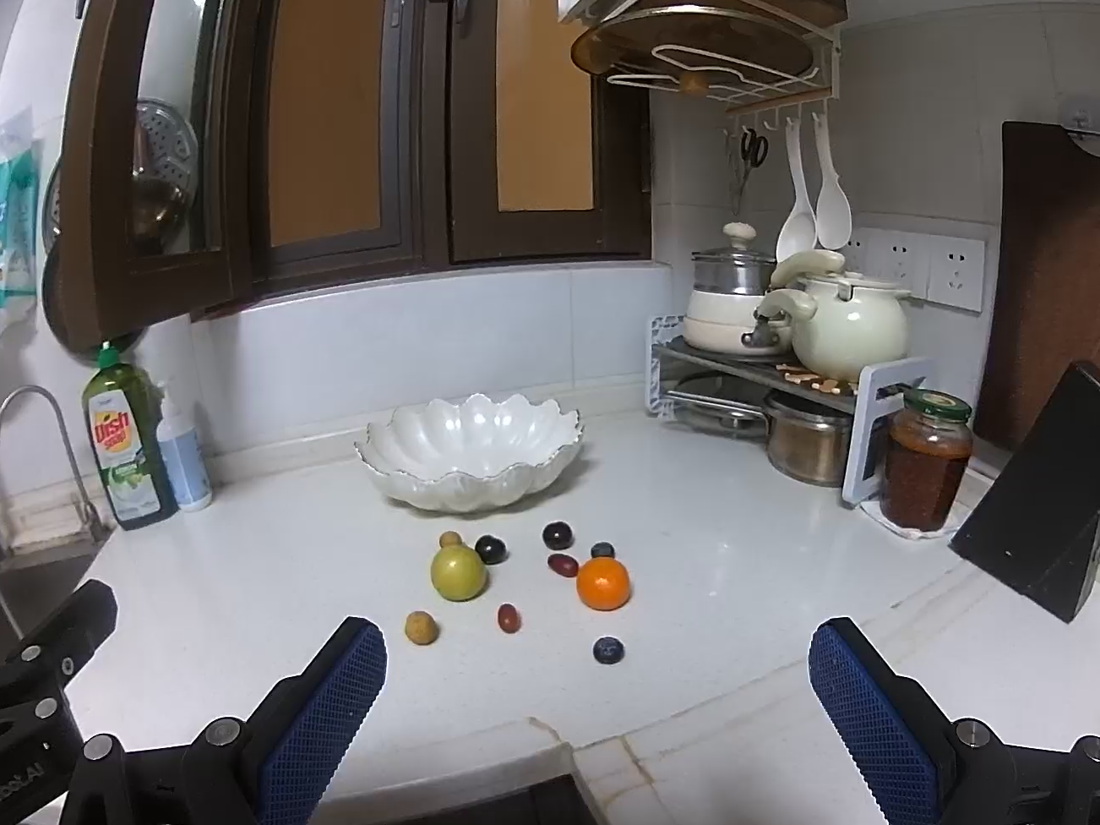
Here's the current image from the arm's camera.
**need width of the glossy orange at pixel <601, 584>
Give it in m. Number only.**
0.043

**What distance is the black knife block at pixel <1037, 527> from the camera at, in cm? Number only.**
36.6

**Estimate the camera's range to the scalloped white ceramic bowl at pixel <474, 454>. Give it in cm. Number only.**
71.2

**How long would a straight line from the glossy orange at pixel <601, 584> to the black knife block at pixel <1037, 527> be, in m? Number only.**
0.425

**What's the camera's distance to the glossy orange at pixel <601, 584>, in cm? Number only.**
41.2

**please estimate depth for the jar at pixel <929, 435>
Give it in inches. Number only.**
18.4

